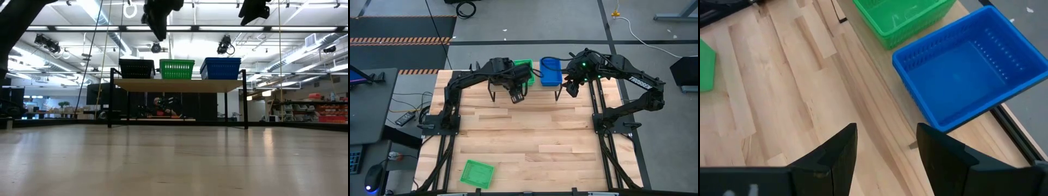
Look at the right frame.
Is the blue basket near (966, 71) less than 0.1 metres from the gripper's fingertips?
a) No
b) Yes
a

